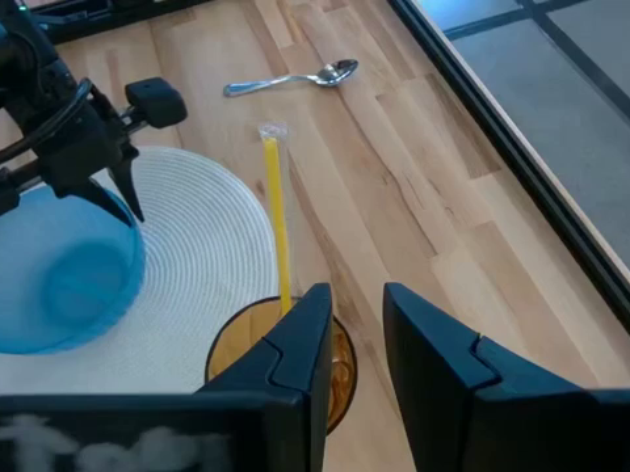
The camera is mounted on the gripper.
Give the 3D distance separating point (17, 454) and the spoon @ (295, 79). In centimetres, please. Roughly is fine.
58 centimetres
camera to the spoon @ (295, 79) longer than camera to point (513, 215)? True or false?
True
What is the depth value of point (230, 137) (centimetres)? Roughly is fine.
53 centimetres
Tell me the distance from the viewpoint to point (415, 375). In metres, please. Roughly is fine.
0.08 metres
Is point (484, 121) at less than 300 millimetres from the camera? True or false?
False
